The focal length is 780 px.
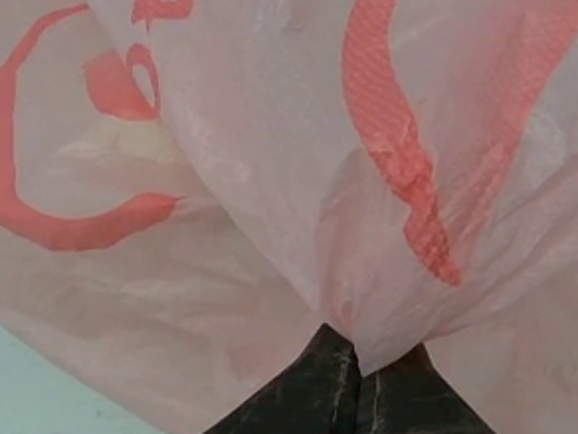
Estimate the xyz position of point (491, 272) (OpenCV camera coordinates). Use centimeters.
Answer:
(2.8, 0.8, 10.3)

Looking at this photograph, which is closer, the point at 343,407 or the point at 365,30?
the point at 343,407

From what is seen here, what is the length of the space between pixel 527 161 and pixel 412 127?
0.054 feet

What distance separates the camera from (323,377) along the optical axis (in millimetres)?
104

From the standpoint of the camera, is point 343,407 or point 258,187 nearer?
point 343,407

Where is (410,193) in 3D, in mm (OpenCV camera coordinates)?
(16, -3, 104)

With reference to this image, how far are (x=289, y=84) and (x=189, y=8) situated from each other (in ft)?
0.090

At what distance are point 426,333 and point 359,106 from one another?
1.31 inches

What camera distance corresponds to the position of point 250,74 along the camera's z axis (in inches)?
4.82

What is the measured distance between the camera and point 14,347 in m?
0.401

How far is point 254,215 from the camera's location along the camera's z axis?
0.122 meters

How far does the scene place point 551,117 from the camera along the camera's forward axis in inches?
4.13

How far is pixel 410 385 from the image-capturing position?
100 millimetres

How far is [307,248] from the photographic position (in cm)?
11.3

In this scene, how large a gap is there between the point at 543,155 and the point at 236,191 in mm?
48

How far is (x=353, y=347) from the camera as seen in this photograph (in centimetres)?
11.4

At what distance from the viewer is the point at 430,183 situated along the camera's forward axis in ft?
0.339

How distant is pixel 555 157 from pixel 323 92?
3.4 cm

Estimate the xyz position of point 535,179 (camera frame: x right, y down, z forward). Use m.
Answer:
(0.034, -0.005, 0.103)
